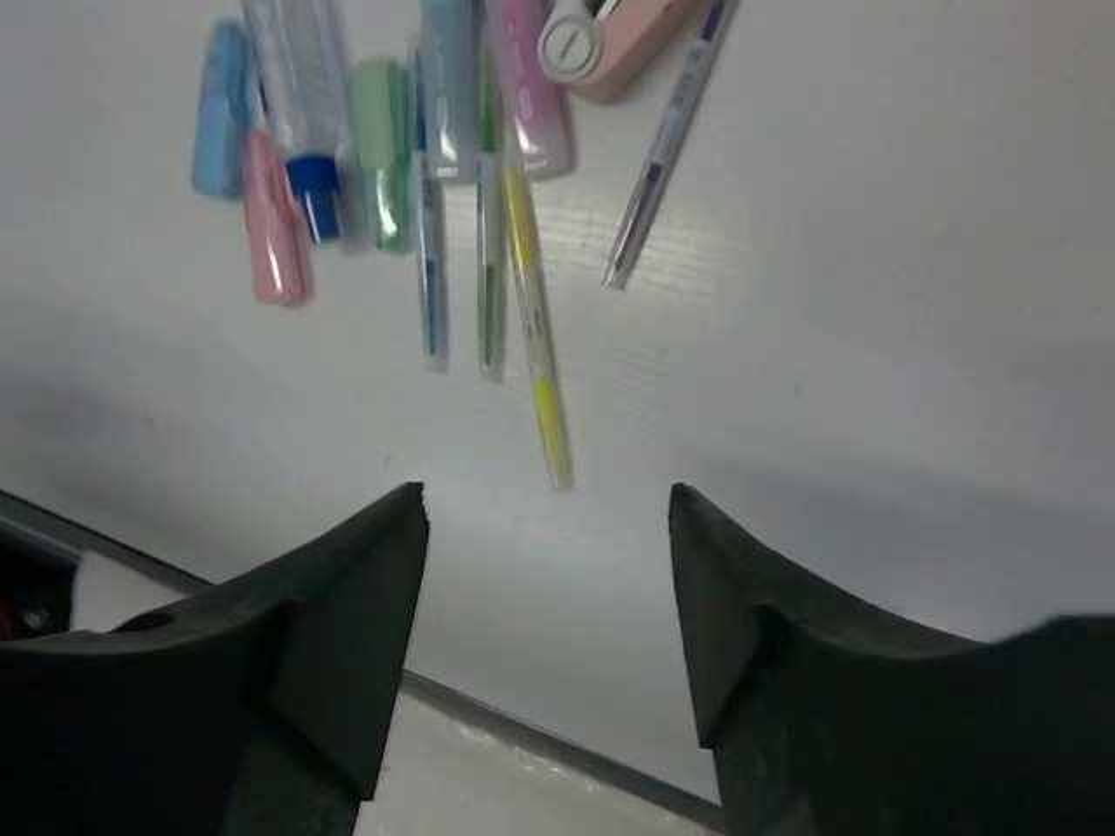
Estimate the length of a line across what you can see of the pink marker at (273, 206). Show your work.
Physical span ≈ 8.5 cm
Edge pixels: (265, 135), (285, 304)
Apparent span = √((285 − 265)² + (304 − 135)²) = 170 px
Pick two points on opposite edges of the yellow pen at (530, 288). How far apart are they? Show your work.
Physical span ≈ 15.2 cm
Edge pixels: (511, 155), (560, 489)
Apparent span = √((560 − 511)² + (489 − 155)²) = 338 px
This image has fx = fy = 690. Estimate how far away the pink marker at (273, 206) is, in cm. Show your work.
Distance = focal length × physical span / apparent span = 690 × 8.5 / 170 = 34.5 cm
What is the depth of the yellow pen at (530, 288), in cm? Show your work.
Distance = focal length × physical span / apparent span = 690 × 15.2 / 338 = 31.0 cm
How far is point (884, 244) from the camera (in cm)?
26.0
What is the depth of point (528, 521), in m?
0.33
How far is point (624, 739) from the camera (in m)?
0.32
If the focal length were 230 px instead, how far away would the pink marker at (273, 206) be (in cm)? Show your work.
Distance = focal length × physical span / apparent span = 230 × 8.5 / 170 = 11.5 cm
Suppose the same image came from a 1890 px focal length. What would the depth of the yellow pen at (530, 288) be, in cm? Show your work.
Distance = focal length × physical span / apparent span = 1890 × 15.2 / 338 = 85.0 cm
